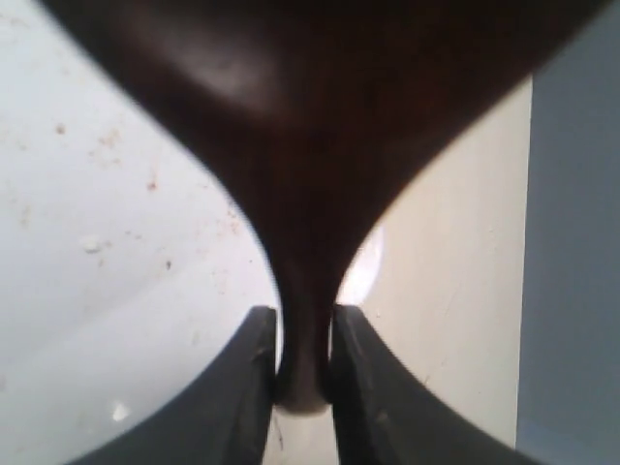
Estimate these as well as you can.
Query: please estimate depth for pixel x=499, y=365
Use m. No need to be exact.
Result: Approximately 0.45 m.
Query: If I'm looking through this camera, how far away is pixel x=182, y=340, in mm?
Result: Approximately 164 mm.
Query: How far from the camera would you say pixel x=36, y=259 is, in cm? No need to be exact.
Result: Approximately 12 cm.
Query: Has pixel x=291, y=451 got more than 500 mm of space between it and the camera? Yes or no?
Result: No.
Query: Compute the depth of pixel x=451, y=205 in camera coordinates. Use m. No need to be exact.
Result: Approximately 0.31 m.
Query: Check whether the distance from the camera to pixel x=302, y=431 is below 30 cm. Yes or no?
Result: Yes.
